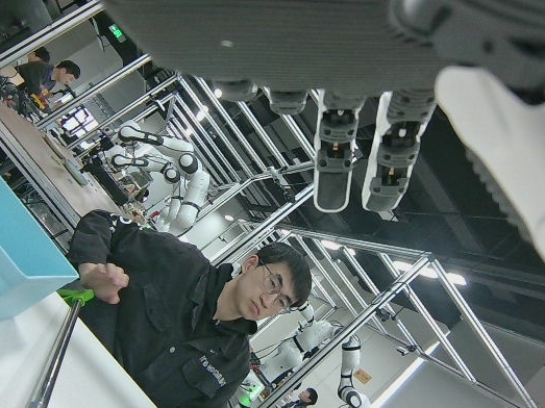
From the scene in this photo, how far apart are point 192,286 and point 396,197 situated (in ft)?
3.744

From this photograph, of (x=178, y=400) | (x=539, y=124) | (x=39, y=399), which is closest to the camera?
(x=539, y=124)

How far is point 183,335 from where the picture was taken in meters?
1.268

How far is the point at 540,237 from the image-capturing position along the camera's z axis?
0.258ft

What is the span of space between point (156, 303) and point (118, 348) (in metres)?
0.141

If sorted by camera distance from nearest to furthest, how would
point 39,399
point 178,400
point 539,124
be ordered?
point 539,124 < point 39,399 < point 178,400

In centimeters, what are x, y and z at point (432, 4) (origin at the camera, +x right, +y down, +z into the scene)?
(2.4, -3.0, 7.1)

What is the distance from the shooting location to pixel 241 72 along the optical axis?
94 mm

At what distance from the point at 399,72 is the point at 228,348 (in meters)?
1.289

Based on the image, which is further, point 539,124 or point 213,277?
point 213,277

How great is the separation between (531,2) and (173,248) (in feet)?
4.437

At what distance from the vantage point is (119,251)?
1.327m

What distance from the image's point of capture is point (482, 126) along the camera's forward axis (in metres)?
0.080

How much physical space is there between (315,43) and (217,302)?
1255 millimetres

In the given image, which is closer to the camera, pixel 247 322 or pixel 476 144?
pixel 476 144

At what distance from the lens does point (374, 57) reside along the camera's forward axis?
0.087 m

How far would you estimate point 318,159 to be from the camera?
230 mm

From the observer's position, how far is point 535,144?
0.073 metres

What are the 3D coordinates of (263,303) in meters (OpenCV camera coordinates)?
(-0.024, 0.256, 1.241)

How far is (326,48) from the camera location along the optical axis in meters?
0.085

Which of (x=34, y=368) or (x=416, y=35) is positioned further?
(x=34, y=368)

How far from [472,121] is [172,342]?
4.143ft

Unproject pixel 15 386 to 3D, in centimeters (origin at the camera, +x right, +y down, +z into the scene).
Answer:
(-34.1, 24.3, 65.0)
